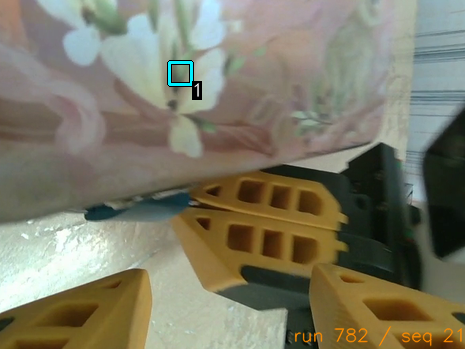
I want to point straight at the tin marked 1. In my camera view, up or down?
In the picture, up.

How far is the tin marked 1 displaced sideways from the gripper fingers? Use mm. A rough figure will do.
Something like 9 mm to the left.

